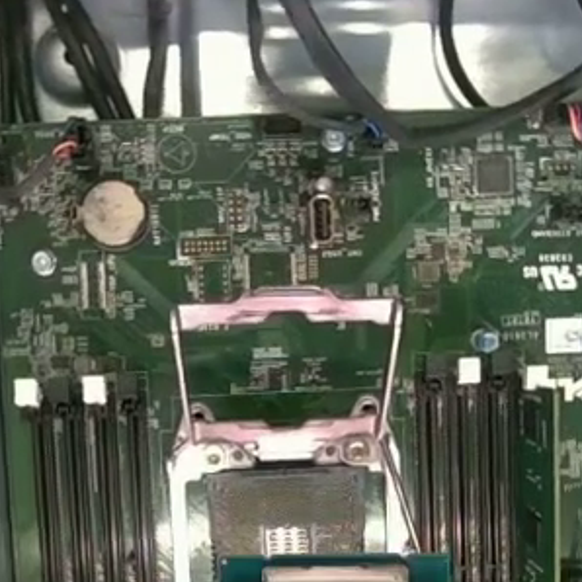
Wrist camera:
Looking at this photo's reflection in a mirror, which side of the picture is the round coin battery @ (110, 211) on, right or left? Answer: right
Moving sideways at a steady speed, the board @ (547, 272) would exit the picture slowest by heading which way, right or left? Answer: left
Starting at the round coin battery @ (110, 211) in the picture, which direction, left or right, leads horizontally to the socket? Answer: right
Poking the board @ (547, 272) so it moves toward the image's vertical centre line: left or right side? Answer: right
